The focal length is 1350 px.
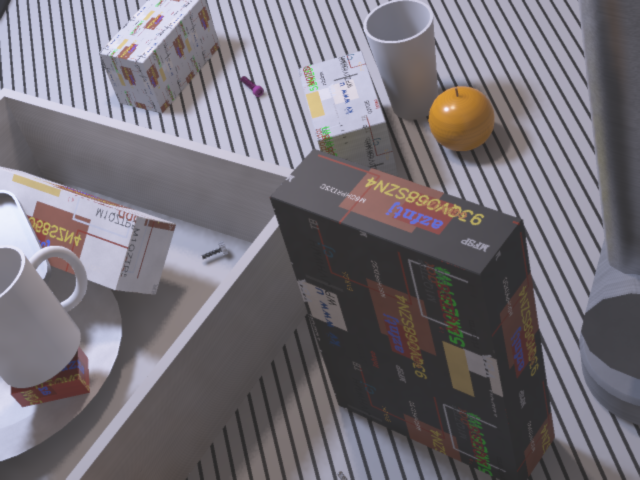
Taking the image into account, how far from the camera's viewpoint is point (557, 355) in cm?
118.5

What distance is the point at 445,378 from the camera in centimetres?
104.4

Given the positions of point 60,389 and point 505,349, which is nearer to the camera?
point 505,349

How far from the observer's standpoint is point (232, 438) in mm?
1197

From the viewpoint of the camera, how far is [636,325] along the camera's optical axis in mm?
1039

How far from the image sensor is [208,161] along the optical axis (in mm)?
1292

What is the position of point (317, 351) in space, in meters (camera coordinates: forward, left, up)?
(1.245, 0.002, -0.103)

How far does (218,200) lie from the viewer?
1.334 metres

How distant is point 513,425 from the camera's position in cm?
104.4

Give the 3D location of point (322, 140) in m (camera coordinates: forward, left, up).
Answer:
(1.332, -0.002, 0.098)

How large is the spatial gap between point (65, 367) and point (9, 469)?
10.5cm

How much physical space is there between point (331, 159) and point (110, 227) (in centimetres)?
31.4

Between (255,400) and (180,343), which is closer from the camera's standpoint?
(180,343)

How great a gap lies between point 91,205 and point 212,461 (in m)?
0.272

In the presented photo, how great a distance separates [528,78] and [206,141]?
14.02 inches

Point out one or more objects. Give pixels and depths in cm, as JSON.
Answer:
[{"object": "cup", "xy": [405, 57], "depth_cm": 136.8}, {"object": "mug", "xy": [35, 317], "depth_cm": 116.3}]

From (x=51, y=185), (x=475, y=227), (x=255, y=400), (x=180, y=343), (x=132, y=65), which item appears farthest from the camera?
(x=132, y=65)

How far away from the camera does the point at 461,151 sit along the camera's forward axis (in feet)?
4.559
